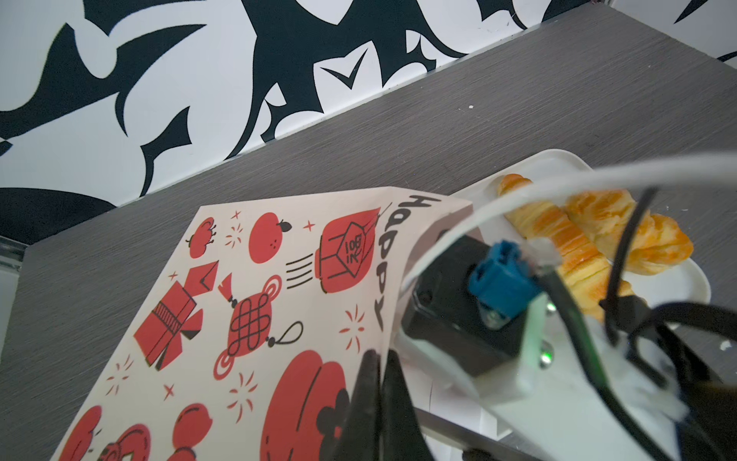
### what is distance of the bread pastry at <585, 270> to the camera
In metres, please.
It's about 0.263 m away.

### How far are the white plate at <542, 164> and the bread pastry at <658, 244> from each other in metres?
It's about 0.148 m.

